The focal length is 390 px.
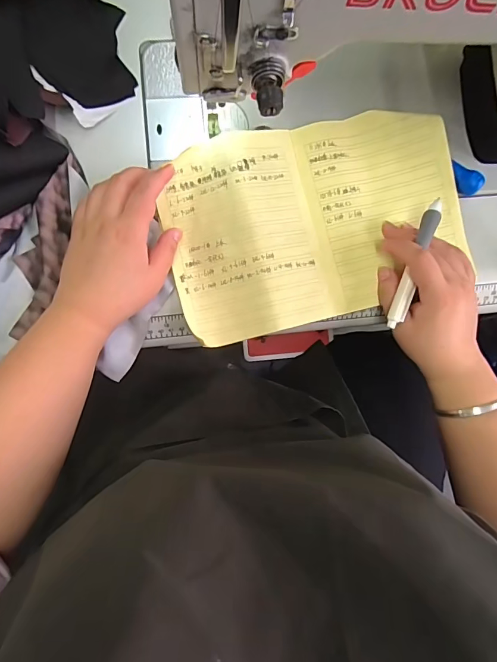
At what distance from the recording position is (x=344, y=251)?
38.6 centimetres

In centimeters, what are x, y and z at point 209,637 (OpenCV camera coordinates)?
(-1.7, 13.2, 16.9)

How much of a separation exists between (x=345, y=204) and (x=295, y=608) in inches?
13.10

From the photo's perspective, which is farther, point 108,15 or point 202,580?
point 108,15

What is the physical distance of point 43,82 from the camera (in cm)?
33.9

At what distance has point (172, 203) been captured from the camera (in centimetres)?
37.4

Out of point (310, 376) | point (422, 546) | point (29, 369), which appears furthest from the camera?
point (310, 376)

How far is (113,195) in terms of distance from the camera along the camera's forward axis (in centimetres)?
32.5

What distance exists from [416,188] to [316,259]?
127 mm

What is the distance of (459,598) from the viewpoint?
0.618ft

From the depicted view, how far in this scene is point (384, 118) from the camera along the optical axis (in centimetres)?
39.0

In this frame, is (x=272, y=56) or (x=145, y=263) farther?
(x=145, y=263)

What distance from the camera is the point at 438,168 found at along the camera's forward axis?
38.9 cm

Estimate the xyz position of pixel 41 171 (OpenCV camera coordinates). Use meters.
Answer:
(-0.175, -0.136, 0.331)

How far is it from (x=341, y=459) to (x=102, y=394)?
350 mm

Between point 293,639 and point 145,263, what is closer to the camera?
point 293,639

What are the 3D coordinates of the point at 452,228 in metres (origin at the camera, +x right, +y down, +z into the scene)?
(0.206, -0.104, 0.396)

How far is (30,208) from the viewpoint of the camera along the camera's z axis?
0.344 meters

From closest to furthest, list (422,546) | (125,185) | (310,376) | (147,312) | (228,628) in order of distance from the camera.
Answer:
1. (228,628)
2. (422,546)
3. (125,185)
4. (147,312)
5. (310,376)

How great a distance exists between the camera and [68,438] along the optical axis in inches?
12.61

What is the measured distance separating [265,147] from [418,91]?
0.576 ft

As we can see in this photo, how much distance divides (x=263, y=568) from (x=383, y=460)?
0.125 metres

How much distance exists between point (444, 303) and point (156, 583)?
0.967ft
